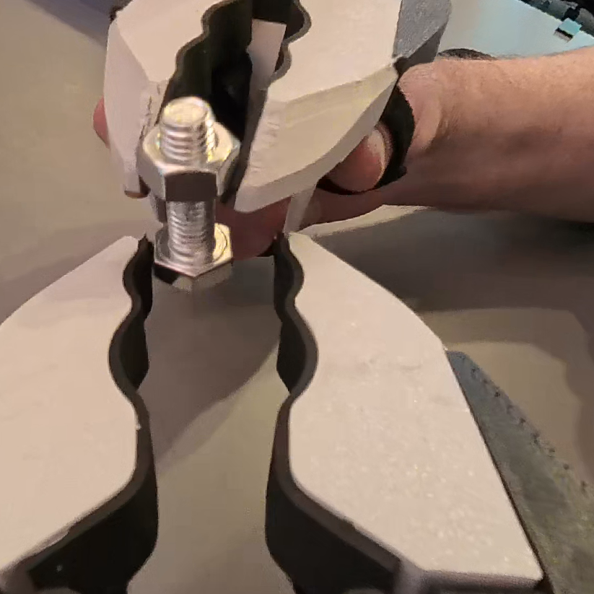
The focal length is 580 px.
What distance separates the spot at 592,421 from the camera (cm)? No need to be exact. Say it as you would aloud. thirty centimetres
Is the spot at 148,30 more distant from the camera than 10 centimetres? (Y/N) Y
Say the depth of the spot at 429,526. I need it in cm. No need to be exact. Say it as you would aloud. seven centimetres
is the spot at 582,37 closer than 100 centimetres to the camera
(Y/N) Y
Please tell me the depth of the spot at 463,138 as seen from the camera. I need it in cm. No need to be exact. Say it as you would aloud. twenty-nine centimetres
Need depth of the spot at 151,503 from the camera. I need it in cm. No need to be exact. Say it as you would aloud. seven centimetres
Along the viewing direction, how far away is the spot at 182,320 (cm)? No need to be exact. Say it as you would aloud. twenty-five centimetres
